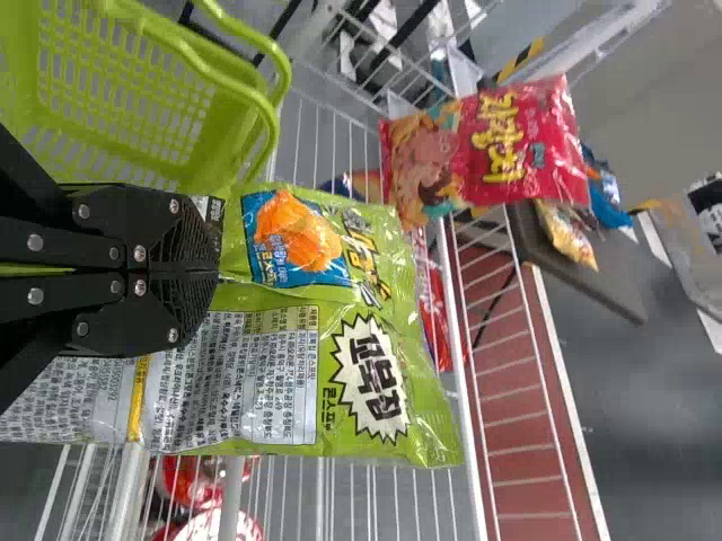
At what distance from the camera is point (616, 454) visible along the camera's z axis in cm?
255.1

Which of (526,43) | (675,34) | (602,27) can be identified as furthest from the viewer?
(526,43)

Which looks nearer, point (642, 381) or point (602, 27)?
point (602, 27)

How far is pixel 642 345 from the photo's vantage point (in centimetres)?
351.6

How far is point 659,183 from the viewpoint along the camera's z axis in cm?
206.4

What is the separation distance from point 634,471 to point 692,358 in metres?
2.115

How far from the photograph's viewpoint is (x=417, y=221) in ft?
1.662

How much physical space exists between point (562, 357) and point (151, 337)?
284.7 cm

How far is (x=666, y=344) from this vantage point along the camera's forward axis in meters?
3.856

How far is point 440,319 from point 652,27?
1.754m

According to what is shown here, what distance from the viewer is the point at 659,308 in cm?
417.1

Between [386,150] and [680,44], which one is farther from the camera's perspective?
[680,44]

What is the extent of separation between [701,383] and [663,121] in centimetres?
319.6

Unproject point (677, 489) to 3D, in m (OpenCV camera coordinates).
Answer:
(1.986, 1.422, 2.812)

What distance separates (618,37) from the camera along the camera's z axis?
1.674 m

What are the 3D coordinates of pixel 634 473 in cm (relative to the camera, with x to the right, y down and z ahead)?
(157.2, 121.2, 257.8)

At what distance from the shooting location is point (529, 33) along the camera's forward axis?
2270 millimetres
